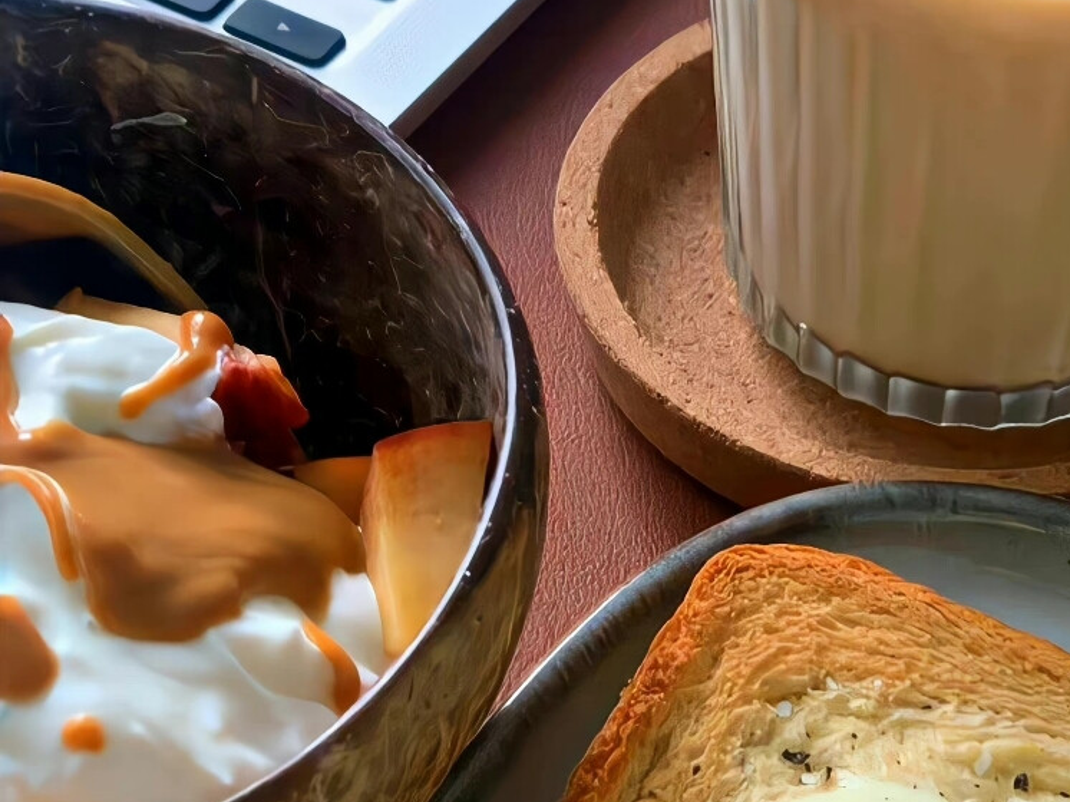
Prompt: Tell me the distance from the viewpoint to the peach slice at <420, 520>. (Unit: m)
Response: From the viewpoint of this photo, the peach slice at <420, 520> is 0.277 m away.

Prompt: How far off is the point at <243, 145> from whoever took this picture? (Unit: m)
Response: The point at <243, 145> lies at roughly 0.298 m from the camera.

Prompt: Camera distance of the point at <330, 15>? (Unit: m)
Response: Looking through the camera, the point at <330, 15> is about 0.380 m away.

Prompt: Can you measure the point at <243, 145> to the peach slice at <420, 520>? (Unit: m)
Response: From the point at <243, 145> to the peach slice at <420, 520> it is 0.053 m.

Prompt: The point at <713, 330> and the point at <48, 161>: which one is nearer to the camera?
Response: Of the point at <713, 330> and the point at <48, 161>, the shallower in depth is the point at <48, 161>.

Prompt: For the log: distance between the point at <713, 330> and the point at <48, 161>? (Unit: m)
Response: The distance of the point at <713, 330> from the point at <48, 161> is about 0.103 m.

